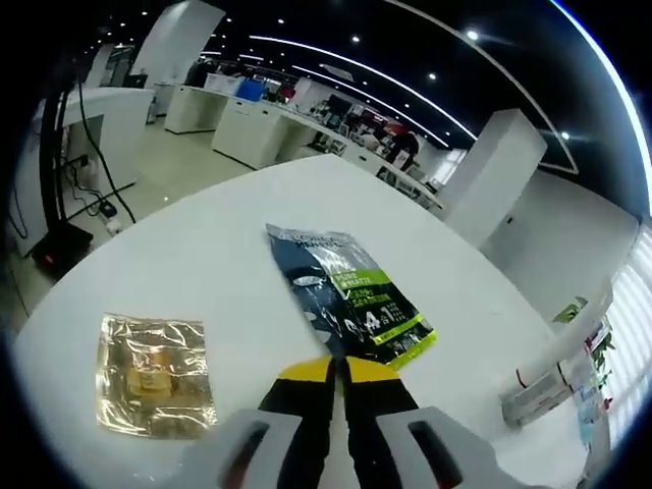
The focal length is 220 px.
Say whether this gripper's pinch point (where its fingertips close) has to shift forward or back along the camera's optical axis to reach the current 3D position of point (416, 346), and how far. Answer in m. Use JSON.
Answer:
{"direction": "forward", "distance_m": 0.022}

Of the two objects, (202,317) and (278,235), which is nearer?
(202,317)

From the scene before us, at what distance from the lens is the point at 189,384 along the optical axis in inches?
2.47

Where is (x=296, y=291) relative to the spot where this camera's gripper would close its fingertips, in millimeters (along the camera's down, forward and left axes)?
(-28, 18, 23)

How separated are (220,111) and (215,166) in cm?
142.9

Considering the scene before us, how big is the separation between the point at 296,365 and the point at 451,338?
17.5 centimetres

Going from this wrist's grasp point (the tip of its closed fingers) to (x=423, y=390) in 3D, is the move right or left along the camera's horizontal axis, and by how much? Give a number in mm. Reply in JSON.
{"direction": "right", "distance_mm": 66}

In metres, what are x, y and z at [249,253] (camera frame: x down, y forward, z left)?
(-0.004, 0.151, 0.064)

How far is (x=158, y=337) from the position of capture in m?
0.068

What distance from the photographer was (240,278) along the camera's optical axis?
12.9 cm

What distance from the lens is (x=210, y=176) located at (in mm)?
1580

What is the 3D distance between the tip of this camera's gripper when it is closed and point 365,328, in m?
0.026

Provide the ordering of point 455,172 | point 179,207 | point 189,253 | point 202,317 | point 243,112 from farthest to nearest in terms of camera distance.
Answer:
1. point 455,172
2. point 243,112
3. point 179,207
4. point 189,253
5. point 202,317

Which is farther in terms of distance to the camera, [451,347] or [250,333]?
[451,347]

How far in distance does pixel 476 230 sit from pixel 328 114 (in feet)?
12.565

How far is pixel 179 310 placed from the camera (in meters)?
0.088

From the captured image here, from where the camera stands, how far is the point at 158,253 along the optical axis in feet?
0.341

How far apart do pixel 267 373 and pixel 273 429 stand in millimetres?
44

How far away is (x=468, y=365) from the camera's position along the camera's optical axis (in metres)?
0.171

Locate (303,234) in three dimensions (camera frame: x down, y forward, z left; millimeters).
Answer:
(-21, 190, 29)

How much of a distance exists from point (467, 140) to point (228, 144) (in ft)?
14.573

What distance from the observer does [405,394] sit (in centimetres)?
6.9

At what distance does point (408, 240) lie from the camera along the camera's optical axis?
36.0 cm

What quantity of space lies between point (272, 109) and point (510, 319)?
249.3cm

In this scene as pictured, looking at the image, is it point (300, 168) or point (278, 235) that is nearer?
point (278, 235)

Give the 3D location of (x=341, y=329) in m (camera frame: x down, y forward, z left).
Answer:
(0.044, 0.130, -0.004)

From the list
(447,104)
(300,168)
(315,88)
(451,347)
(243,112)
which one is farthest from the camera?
(315,88)
